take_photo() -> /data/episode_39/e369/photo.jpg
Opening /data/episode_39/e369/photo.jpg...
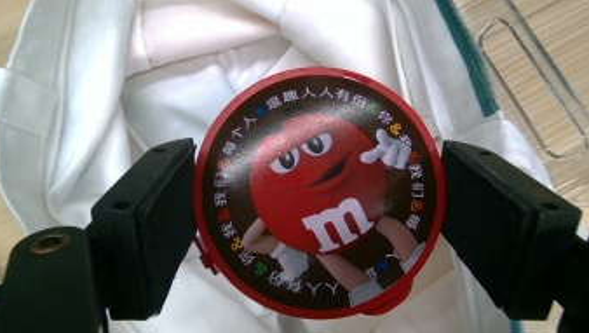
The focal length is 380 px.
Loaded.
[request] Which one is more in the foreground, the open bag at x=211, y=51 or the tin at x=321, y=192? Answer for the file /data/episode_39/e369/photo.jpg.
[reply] tin
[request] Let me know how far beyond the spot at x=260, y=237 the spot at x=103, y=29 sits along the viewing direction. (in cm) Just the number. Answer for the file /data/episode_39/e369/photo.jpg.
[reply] 12
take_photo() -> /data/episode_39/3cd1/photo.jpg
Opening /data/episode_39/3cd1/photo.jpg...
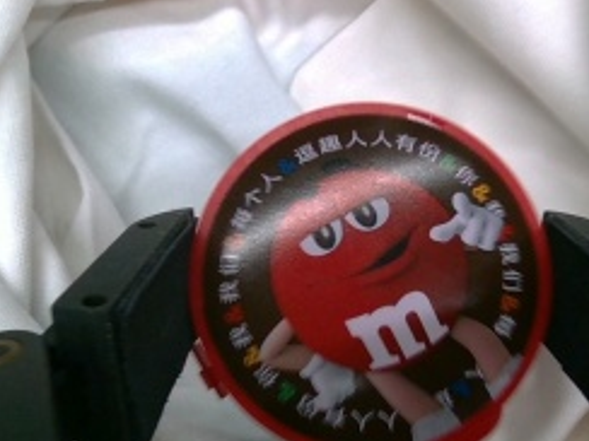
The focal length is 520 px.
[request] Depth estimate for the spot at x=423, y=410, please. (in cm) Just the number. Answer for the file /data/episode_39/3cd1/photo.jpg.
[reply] 8
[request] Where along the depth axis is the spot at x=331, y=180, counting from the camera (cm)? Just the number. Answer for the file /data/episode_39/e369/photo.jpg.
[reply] 10
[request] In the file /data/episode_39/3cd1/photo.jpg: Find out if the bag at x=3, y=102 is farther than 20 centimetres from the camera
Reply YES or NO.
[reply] NO.
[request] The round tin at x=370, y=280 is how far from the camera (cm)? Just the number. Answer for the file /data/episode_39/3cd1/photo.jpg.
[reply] 9
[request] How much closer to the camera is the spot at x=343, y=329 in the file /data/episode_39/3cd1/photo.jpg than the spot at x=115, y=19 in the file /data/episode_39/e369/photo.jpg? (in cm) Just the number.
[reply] 13
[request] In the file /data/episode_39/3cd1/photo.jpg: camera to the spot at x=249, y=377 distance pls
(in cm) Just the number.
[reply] 9
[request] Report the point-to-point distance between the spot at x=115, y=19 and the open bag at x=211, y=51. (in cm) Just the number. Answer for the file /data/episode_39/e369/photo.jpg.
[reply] 6
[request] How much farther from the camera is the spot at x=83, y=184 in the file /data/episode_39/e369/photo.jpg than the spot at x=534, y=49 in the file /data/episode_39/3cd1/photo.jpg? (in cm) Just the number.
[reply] 6
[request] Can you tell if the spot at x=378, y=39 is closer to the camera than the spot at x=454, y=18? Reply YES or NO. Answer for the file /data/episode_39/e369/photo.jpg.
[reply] NO.
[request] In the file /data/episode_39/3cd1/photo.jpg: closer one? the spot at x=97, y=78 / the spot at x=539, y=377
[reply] spot at x=539, y=377
